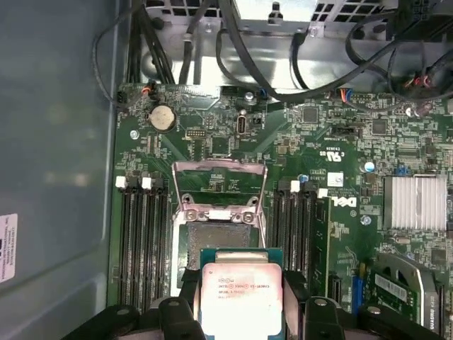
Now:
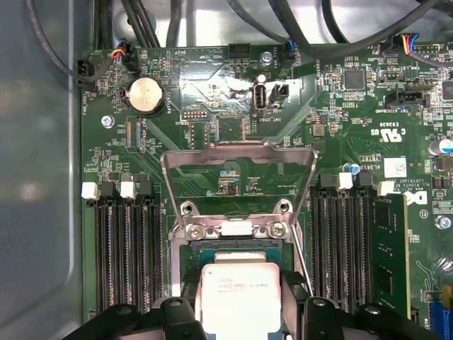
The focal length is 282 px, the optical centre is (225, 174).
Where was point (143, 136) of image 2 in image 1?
[158, 146]
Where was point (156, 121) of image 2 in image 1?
[168, 136]
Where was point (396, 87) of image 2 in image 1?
[340, 122]
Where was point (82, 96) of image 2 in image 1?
[117, 115]
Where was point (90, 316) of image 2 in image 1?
[113, 270]
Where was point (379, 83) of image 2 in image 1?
[328, 119]
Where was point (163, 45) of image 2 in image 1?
[177, 81]
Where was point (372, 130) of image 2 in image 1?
[321, 152]
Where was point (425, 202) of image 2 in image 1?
[355, 205]
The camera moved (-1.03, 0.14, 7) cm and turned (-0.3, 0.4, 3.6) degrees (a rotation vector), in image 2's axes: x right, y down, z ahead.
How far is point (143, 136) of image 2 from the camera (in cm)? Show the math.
Same point in image 1: (158, 146)
Lens distortion: small
Without the rotation = (158, 146) rotated by (0.3, -0.4, -3.6) degrees = (154, 149)
Shift in y = 149 - 136 = 13 px
Pixels from centre = 149 - 174 = -25 px
Depth = (focal length · move down - pixels from centre · move ahead) / shift = (282 · 0.14 - (-25) · 7) / 13 = (39.48 - (-175)) / 13 = 214.48 / 13 = 16.5 cm
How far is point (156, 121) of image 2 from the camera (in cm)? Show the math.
Same point in image 1: (168, 136)
Lens distortion: small
Without the rotation = (168, 136) rotated by (0.3, -0.4, -3.6) degrees = (164, 138)
Shift in y = 138 - 121 = 17 px
Pixels from centre = 138 - 174 = -36 px
Depth = (focal length · move down - pixels from centre · move ahead) / shift = (282 · 0.14 - (-36) · 7) / 17 = (39.48 - (-252)) / 17 = 291.48 / 17 = 17.1 cm
